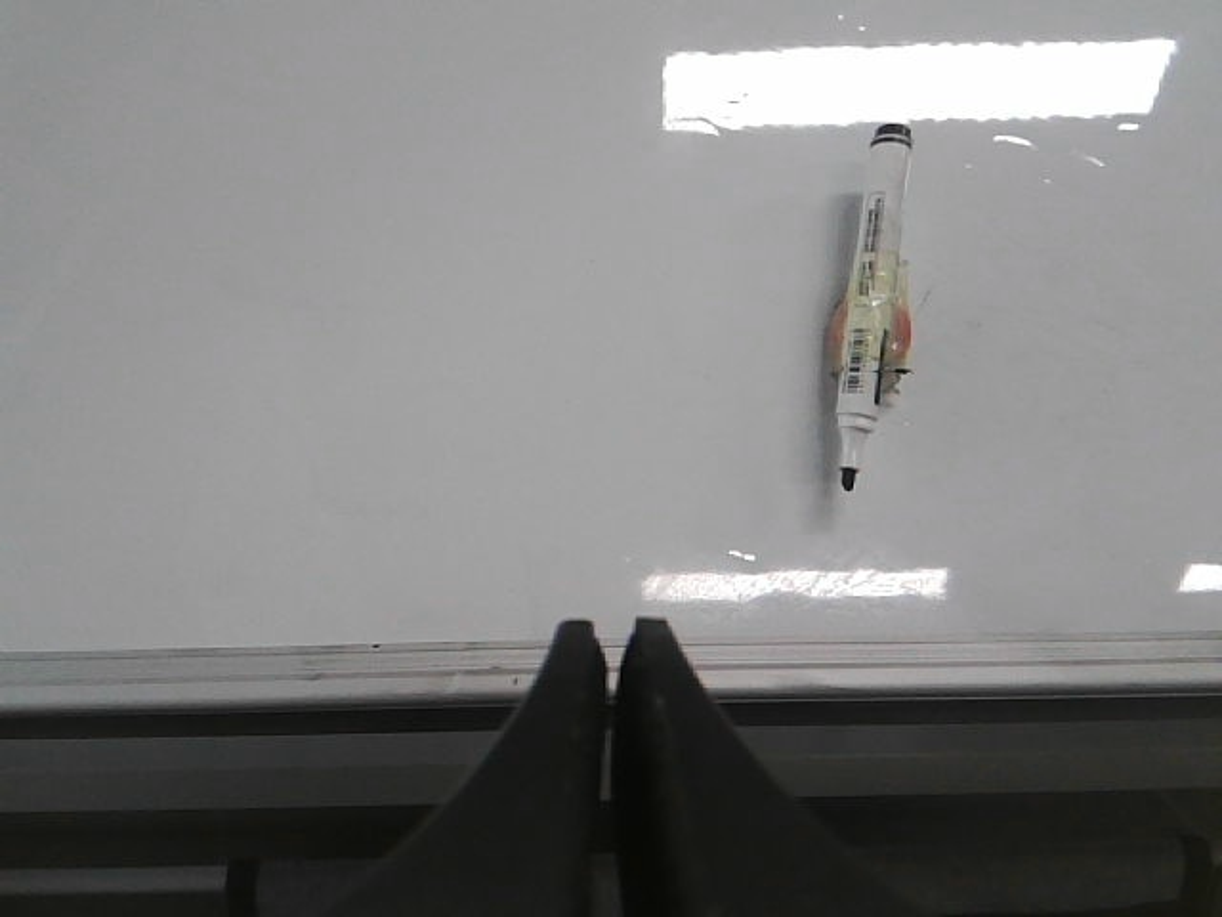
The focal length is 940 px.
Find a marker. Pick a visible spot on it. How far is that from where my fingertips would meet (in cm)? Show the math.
Where the fingertips would meet: pixel (608, 688), depth ~ 11.6 cm
Marker: pixel (871, 304), depth ~ 33.6 cm
Forward = object depth - fingertip depth = 33.6 - 11.6 = 22.0 cm
Right of the fingertips ~ 9.3 cm
Down from the fingertips ~ -7.4 cm
Straight-line distance = sqrt(forward**2 + right**2 + down**2) = sqrt(22.0**2 + 9.3**2 + (-7.4)**2) = 25.0 cm
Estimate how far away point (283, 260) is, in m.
0.356
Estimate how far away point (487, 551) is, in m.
0.332
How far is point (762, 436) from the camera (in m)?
0.347
